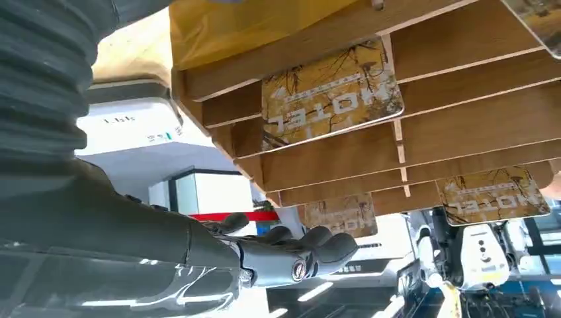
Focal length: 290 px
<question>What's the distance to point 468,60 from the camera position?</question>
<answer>129 millimetres</answer>
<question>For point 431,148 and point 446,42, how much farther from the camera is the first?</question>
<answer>61 millimetres</answer>
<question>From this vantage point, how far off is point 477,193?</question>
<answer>199 millimetres</answer>
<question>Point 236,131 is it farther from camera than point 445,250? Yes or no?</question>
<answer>No</answer>
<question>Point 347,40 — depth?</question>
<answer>126 millimetres</answer>
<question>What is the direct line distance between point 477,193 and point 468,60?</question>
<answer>111 millimetres</answer>
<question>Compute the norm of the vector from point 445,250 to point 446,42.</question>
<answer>2093 millimetres</answer>
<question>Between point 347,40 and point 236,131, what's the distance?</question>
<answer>97 millimetres</answer>
